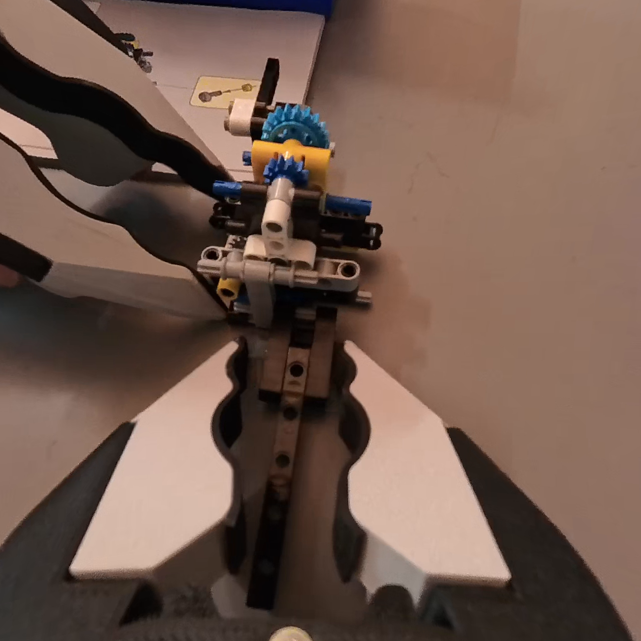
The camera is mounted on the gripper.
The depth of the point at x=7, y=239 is 11 centimetres.
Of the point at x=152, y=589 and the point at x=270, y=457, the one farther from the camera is the point at x=270, y=457.
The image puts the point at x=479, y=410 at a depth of 15 centimetres.
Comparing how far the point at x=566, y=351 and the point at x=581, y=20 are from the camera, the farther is the point at x=581, y=20.
